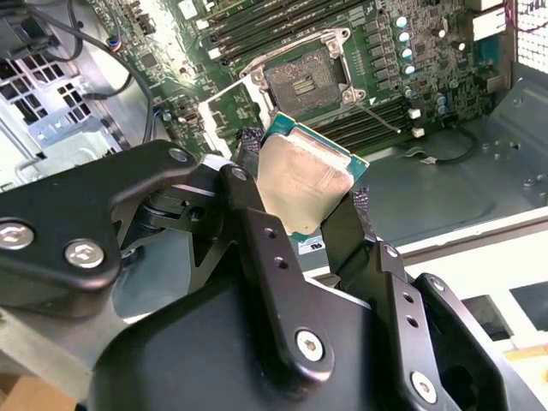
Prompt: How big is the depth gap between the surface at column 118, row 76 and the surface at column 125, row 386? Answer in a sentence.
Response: The front-to-back separation from the surface at column 125, row 386 back to the surface at column 118, row 76 is 10.9 in.

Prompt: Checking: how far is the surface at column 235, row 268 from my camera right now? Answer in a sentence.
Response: The depth at the surface at column 235, row 268 is 3.4 in.

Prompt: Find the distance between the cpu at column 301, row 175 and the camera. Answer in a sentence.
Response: The cpu at column 301, row 175 is at a depth of 5.6 in.

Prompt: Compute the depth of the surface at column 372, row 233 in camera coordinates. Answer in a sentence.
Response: The surface at column 372, row 233 is at a depth of 5.2 in.

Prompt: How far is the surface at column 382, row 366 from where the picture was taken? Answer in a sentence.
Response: The surface at column 382, row 366 sits 2.9 in from the camera.

